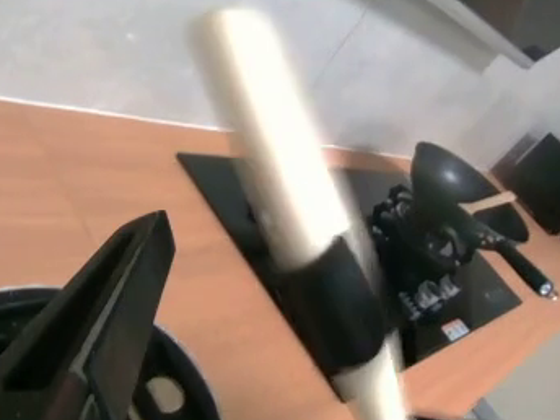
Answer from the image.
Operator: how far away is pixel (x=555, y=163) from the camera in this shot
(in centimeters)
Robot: About 150.8 cm.
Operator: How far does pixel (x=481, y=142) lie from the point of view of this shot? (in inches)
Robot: About 57.2 in.
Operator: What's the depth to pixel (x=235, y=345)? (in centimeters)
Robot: About 54.6 cm.
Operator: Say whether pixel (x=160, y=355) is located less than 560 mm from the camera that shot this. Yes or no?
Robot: Yes.
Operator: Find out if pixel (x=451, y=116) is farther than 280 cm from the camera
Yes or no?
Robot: No.
